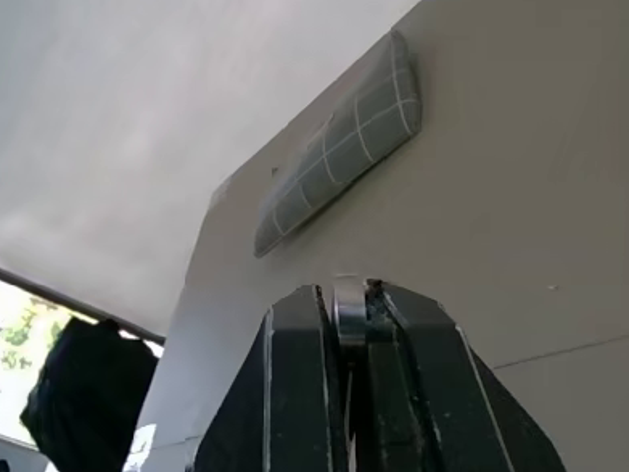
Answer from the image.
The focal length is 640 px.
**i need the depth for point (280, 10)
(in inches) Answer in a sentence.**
From where the picture was taken, point (280, 10) is about 35 in away.

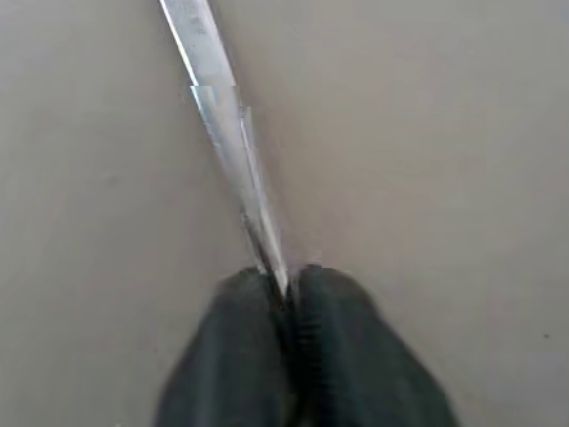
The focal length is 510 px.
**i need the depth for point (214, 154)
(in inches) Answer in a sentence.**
From where the picture was taken, point (214, 154) is about 4 in away.

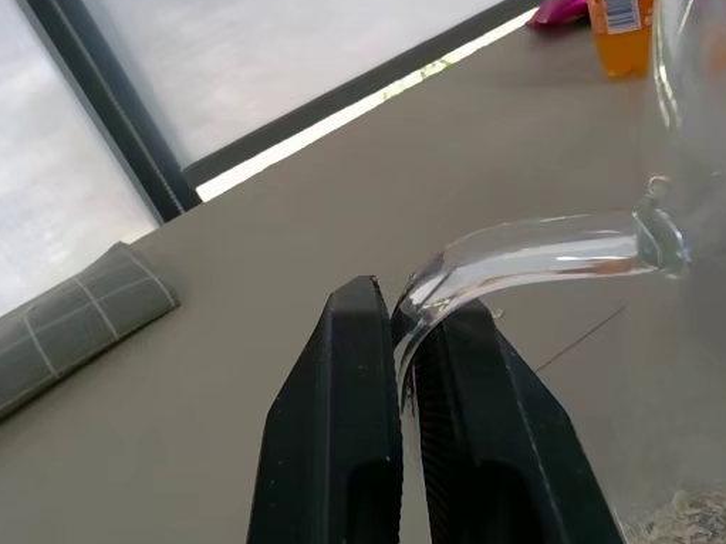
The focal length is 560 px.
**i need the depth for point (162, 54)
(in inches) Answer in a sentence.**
From where the picture was taken, point (162, 54) is about 25 in away.

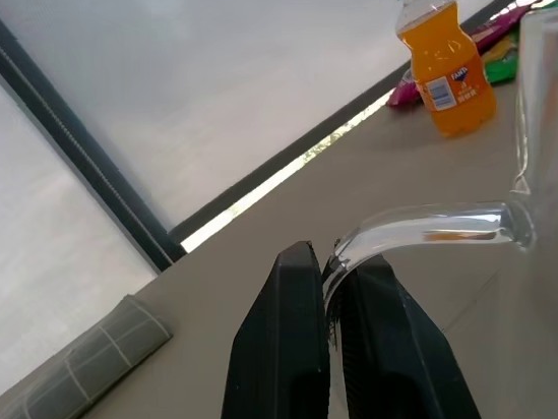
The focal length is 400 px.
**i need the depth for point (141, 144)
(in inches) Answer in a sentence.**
From where the picture was taken, point (141, 144) is about 27 in away.

